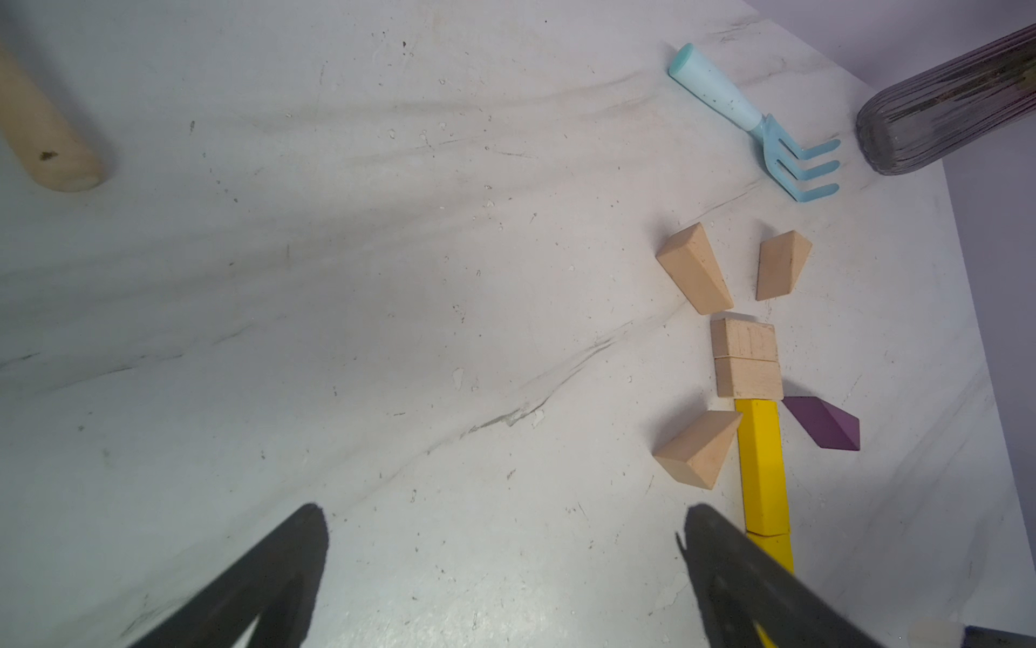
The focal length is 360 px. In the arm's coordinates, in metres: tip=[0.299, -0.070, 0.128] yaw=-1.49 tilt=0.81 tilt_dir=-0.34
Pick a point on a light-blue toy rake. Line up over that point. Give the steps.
Light-blue toy rake: pixel (692, 68)
Spot straight below the gripper: (427, 471)
Error right in the image: about 0.212 m
Error up in the image: about 0.305 m
Image right, in the arm's axes = (cos(yaw), sin(yaw)) = (cos(-1.49), sin(-1.49)) = (0.081, -0.997)
Image up, in the arm's axes = (-sin(yaw), cos(yaw)) = (0.997, 0.081)
Move = error right * image right + error up * image up = 0.212 * (0.081, -0.997) + 0.305 * (0.997, 0.081) = (0.321, -0.187) m
New position = tip + move = (0.299, -0.070) + (0.321, -0.187) = (0.620, -0.257) m
Length of the move = sqrt(0.321^2 + (-0.187)^2) = 0.371 m
Lined up before moving (within 0.02 m)? 0.371 >= 0.02, so no
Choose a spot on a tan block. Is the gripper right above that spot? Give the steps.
Tan block: pixel (692, 457)
Spot straight below the gripper: (427, 471)
Error right in the image: about 0.165 m
Error up in the image: about 0.002 m
Image right, in the arm's axes = (cos(yaw), sin(yaw)) = (cos(-1.49), sin(-1.49)) = (0.081, -0.997)
Image up, in the arm's axes = (-sin(yaw), cos(yaw)) = (0.997, 0.081)
Move = error right * image right + error up * image up = 0.165 * (0.081, -0.997) + 0.002 * (0.997, 0.081) = (0.015, -0.164) m
New position = tip + move = (0.299, -0.070) + (0.015, -0.164) = (0.314, -0.234) m
Length of the move = sqrt(0.015^2 + (-0.164)^2) = 0.165 m
Lined up (within 0.02 m)? 0.165 >= 0.02, so no
